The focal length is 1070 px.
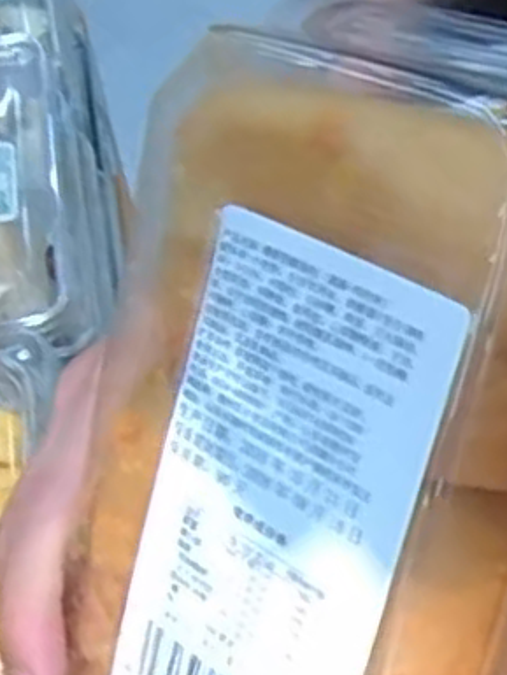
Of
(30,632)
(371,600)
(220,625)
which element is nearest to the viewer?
(371,600)

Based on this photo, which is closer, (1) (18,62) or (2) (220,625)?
(2) (220,625)

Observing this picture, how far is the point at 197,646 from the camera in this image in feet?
0.679

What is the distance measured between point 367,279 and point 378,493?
0.035m

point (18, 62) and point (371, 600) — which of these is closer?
point (371, 600)

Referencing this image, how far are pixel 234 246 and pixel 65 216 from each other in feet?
1.532

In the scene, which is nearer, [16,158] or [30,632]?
[30,632]

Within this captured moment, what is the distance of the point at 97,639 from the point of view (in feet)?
0.765

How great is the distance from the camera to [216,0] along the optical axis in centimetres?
159.8

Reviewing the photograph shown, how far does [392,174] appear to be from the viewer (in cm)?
18.3

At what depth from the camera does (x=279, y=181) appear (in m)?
0.192

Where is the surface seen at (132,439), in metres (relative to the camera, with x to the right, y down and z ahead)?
(-0.024, 0.021, 0.221)

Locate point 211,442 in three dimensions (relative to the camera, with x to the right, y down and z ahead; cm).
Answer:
(-0.8, 2.0, 20.0)

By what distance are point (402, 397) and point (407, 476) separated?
0.013 metres

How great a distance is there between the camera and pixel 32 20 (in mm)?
743

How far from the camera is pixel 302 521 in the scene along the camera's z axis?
187mm

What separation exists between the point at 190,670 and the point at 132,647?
0.016 meters

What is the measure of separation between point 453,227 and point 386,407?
0.032m

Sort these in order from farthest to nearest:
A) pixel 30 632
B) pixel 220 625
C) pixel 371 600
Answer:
pixel 30 632, pixel 220 625, pixel 371 600

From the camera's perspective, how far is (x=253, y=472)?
19.4 centimetres

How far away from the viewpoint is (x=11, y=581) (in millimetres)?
229

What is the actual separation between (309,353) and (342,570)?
0.038 meters

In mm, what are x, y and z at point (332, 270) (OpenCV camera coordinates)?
(14, -11, 180)
